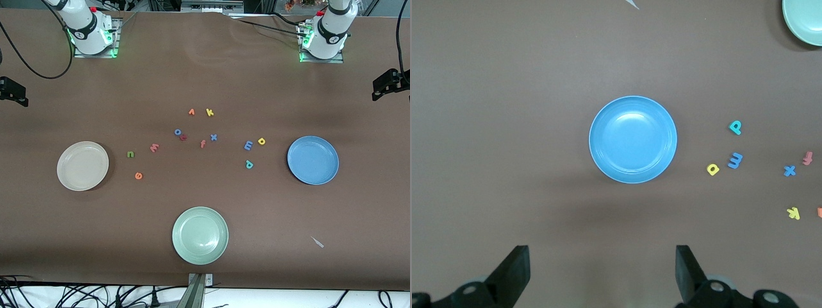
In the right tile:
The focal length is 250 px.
Looking at the image, is the blue plate at pixel (634, 139) situated on the gripper's left or right?

right

Work out whether, in its camera frame, the gripper shifts up or down to point straight at the blue plate at pixel (634, 139).

up

